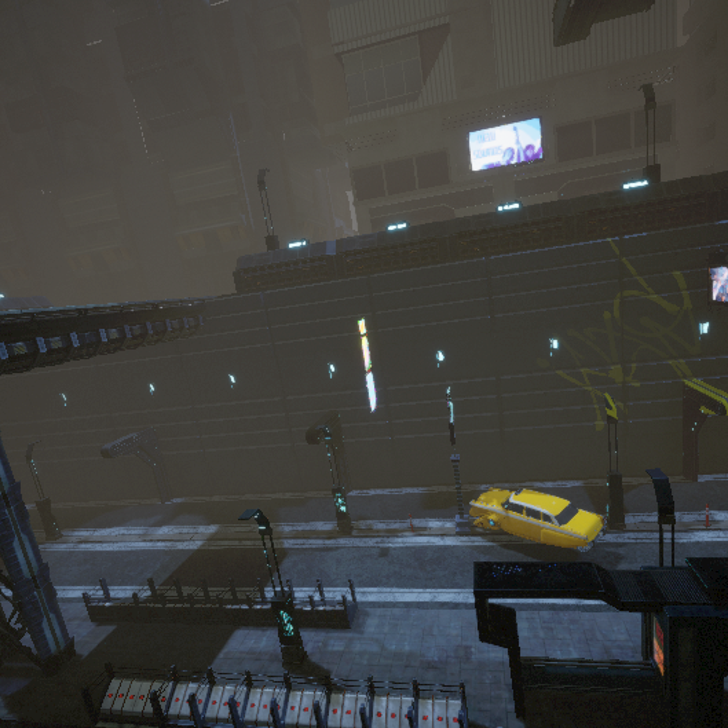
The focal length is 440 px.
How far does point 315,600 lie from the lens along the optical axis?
1647 cm

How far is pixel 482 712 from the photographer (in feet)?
35.8

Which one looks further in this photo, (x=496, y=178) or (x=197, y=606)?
(x=496, y=178)

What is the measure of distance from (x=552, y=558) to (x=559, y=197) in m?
27.5

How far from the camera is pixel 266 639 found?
49.0ft

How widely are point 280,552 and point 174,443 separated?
11.7 metres

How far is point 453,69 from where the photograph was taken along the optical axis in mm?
33895

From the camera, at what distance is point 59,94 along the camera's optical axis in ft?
127

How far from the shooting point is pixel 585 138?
32.6 meters

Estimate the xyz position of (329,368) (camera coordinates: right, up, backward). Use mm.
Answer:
(-1853, -301, -24596)

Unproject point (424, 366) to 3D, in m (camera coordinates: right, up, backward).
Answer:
(3.27, -0.21, -23.35)

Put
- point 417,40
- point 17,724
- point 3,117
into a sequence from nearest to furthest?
1. point 17,724
2. point 417,40
3. point 3,117

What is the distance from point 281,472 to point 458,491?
474 inches

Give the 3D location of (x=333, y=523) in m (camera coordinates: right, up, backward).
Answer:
(-1.50, -8.15, -22.06)

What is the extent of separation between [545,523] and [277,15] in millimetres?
44603

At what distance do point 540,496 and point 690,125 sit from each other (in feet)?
122

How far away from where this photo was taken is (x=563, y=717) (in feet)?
34.0

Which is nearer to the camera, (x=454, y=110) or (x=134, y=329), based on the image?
(x=134, y=329)

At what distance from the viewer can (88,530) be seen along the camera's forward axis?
26101 mm

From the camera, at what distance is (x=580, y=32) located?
23159 mm

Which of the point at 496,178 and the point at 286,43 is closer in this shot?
the point at 496,178

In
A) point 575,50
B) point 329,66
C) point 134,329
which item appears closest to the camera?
point 134,329

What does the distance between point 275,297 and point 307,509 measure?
1173 cm
